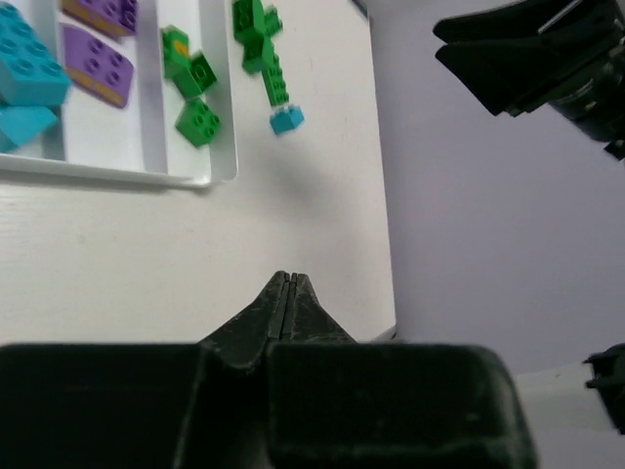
I need to move sideways to line up with the purple brick at (96, 67), and the move is 15 cm left.
The Euclidean distance from the gripper fingertips to the small teal brick at (287, 119) is 38 cm.
For alignment with the green lego at (198, 122), the direction of travel is left.
To reach the tray at (133, 144), the hand has to go left.
Measured along the approach axis, the fingertips are short of the green lego at (198, 122) by 24 cm.
